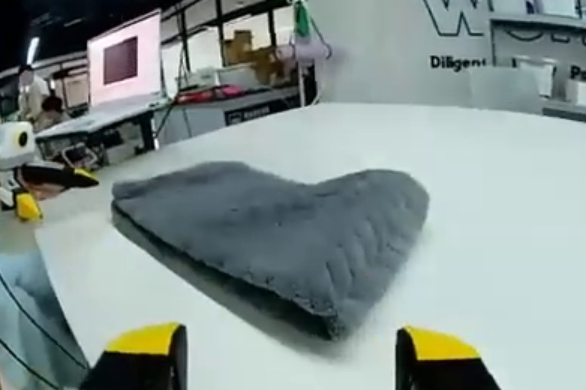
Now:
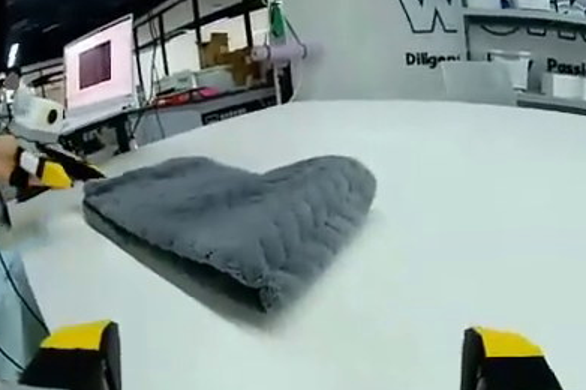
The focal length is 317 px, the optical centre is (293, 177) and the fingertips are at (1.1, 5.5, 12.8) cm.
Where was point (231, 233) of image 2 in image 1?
[291, 255]
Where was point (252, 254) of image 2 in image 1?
[319, 280]
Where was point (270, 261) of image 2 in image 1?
[338, 288]
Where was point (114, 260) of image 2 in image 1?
[151, 272]
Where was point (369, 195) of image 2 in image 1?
[423, 212]
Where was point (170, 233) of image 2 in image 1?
[218, 251]
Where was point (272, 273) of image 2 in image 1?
[340, 301]
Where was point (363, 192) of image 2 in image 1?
[417, 209]
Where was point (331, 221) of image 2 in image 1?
[393, 243]
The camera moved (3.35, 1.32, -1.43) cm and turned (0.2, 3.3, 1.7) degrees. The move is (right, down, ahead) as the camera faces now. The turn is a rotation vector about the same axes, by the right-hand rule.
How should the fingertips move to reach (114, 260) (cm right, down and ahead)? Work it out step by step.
Same point in image 1: (151, 272)
Lens distortion: large, but it mostly cancels out here
Without the rotation = (151, 272) rotated by (-0.2, -3.3, -1.7) degrees = (131, 280)
Disparity in y = 280 - 260 = 20 px
Pixels from centre = 280 - 177 = 103 px
Depth = (focal length * move down - pixels from centre * move ahead) / disparity = (317 * 1.32 - 103 * (-1.43)) / 20 = (418.44 - (-147.29)) / 20 = 565.73 / 20 = 28.3 cm
Right of the camera ≈ -18.5 cm
Down from the camera ≈ 8.5 cm
From the fingertips = (right, down, depth) - fingertips = (-18.5, 8.5, 28.3) - (1.1, 5.5, 12.8) = (-19.6, 3.0, 15.5) cm
Between the fingers? no
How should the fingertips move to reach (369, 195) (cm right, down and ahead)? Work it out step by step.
Same point in image 1: (423, 212)
Lens distortion: too large to triangulate
Depth ≈ 29.6 cm
Right of the camera ≈ 7.3 cm
Down from the camera ≈ 1.7 cm
From the fingertips = (right, down, depth) - fingertips = (7.3, 1.7, 29.6) - (1.1, 5.5, 12.8) = (6.2, -3.8, 16.8) cm
Between the fingers? no
